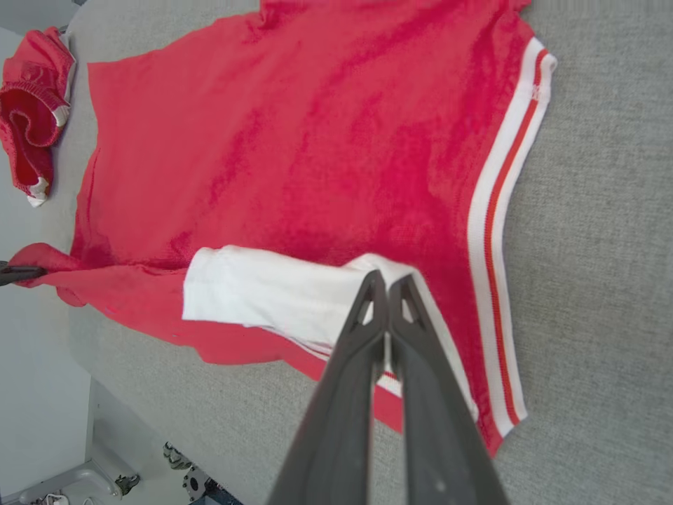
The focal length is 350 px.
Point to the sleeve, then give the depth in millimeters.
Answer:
[276, 291], 156 millimeters

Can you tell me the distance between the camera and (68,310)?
461 mm

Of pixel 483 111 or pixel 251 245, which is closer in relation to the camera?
pixel 483 111

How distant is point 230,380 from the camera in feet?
0.889

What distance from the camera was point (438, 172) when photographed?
0.175 metres

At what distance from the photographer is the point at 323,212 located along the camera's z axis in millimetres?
217

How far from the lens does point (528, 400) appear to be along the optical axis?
0.152 metres

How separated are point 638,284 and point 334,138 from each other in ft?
0.568

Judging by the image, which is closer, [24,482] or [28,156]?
[28,156]

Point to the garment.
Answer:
[318,140]

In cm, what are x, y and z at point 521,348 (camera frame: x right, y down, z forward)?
(8.6, 4.5, 15.3)

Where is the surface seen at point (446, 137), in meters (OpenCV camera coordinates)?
(0.057, -0.059, 0.173)

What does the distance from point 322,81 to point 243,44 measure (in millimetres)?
95

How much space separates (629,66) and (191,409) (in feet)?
1.221

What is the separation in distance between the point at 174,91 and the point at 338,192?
207 millimetres

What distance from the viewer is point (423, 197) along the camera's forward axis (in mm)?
179

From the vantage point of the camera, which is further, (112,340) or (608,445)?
(112,340)

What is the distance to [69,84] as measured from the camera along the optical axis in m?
0.460

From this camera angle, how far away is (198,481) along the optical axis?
65.9 centimetres
